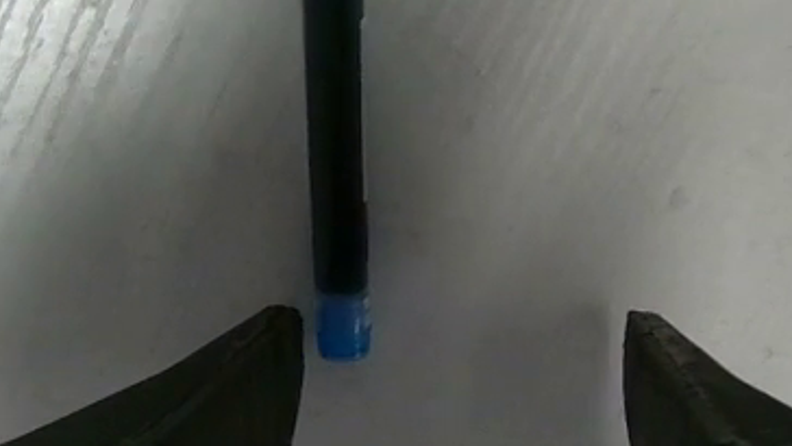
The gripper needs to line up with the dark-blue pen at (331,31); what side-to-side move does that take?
Left: 20 mm.
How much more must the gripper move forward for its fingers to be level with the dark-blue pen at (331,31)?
31 mm.
